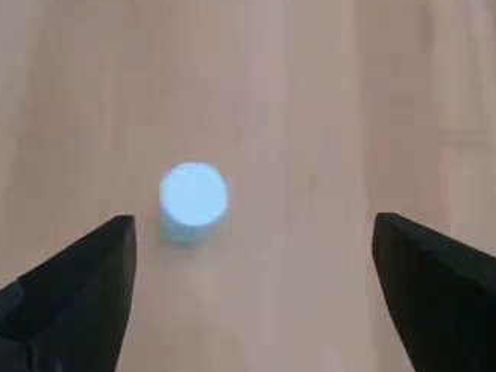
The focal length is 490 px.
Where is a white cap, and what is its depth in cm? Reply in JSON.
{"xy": [194, 196], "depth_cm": 19.6}
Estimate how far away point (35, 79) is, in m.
0.267
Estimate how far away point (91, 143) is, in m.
0.259
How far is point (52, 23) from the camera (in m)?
0.280
